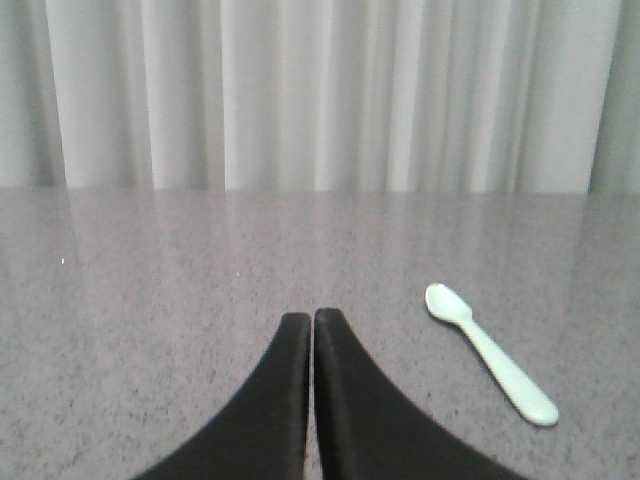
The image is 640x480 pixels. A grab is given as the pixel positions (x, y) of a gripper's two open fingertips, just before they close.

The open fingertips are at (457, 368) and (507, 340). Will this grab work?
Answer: Yes

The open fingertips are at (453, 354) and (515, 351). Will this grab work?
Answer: Yes

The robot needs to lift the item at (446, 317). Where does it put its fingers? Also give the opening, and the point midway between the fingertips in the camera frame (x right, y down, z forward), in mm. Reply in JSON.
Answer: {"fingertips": [[455, 349], [502, 345]], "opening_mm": 35, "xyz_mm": [123, 93, 359]}

